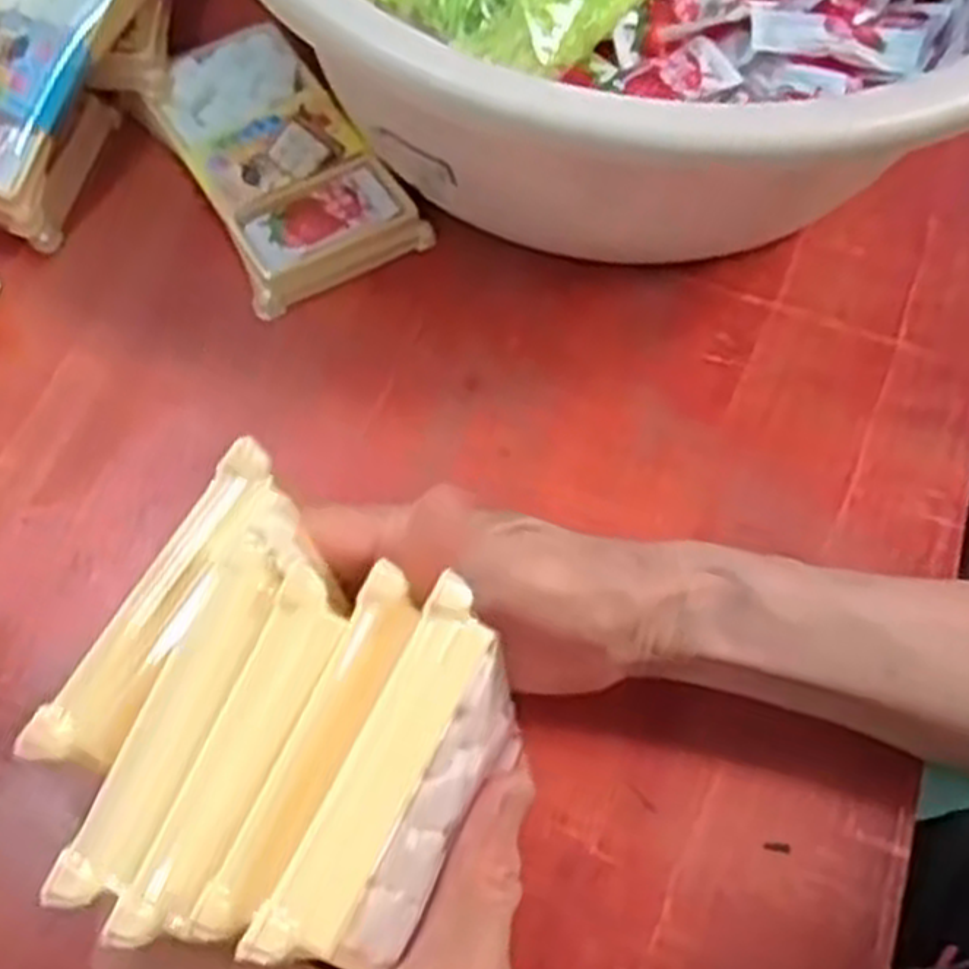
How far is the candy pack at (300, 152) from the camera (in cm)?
46.3
